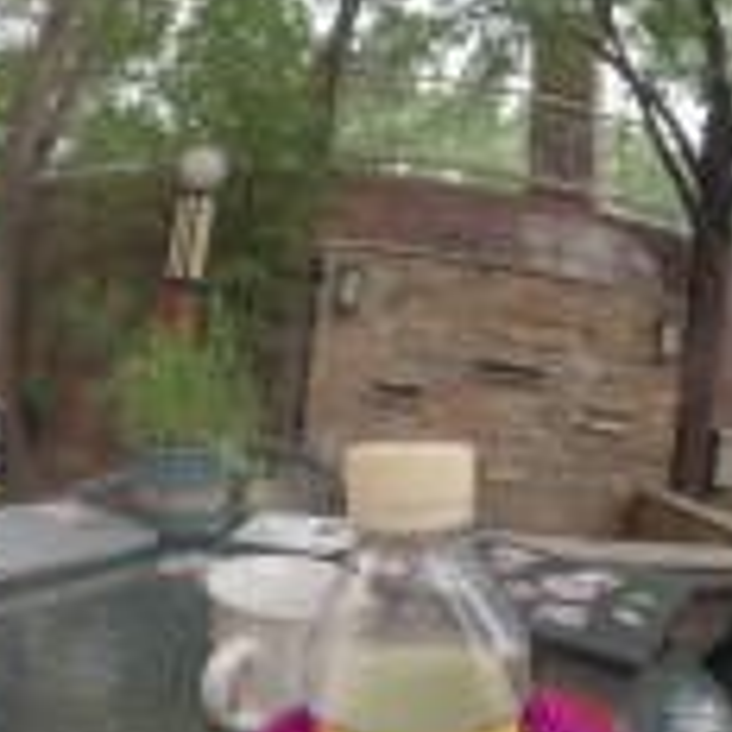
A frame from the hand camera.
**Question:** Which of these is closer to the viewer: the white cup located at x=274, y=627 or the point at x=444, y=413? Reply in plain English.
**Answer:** The white cup located at x=274, y=627 is nearer the lens.

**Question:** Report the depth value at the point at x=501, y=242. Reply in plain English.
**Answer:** Somewhere near 3.56 m.

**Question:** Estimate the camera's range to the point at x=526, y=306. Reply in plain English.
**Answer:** 3.52 m from the camera.

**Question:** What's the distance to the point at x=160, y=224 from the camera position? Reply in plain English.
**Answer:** About 3.01 m from the camera.

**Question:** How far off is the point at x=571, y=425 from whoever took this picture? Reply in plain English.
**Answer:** 3.50 m from the camera.

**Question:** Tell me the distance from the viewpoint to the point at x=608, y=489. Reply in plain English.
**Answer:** It's roughly 3.49 m from the lens.

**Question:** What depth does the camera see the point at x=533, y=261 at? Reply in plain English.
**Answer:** The point at x=533, y=261 sits about 3.55 m away.

